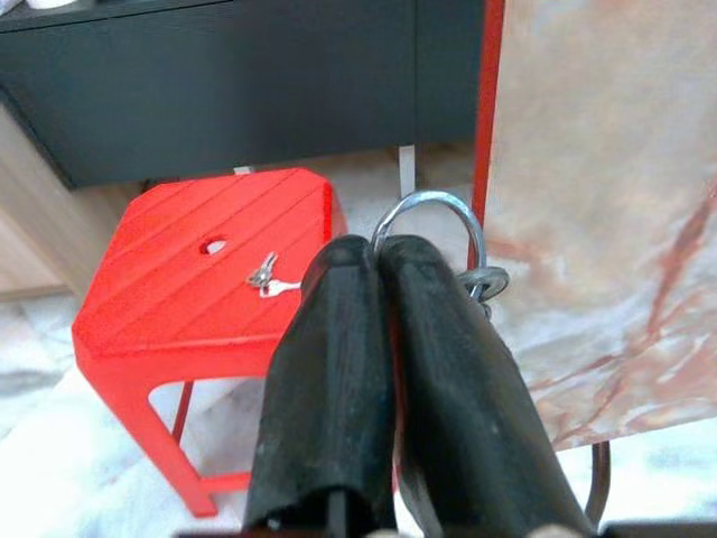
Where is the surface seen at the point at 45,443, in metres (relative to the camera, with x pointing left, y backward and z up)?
(0.623, -0.886, -0.365)

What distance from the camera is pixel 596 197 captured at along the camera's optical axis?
226 millimetres

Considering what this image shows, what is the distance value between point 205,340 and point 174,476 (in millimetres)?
305

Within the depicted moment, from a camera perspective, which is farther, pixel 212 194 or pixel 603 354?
pixel 212 194

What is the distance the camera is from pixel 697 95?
0.650 ft

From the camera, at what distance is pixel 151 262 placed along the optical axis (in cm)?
55.2

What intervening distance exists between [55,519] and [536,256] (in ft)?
3.091

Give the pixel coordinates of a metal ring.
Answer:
(429, 197)

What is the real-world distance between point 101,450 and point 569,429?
2.840ft

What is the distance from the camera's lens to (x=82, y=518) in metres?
0.775

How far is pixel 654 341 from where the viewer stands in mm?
311

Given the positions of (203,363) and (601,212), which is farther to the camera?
(203,363)

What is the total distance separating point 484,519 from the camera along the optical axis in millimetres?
58

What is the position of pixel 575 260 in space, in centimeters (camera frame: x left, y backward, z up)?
(-12.2, -25.1, 0.0)

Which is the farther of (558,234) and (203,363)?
(203,363)

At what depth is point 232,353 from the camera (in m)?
0.441

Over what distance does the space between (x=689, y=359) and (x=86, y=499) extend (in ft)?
3.083

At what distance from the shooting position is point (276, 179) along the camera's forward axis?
25.55 inches
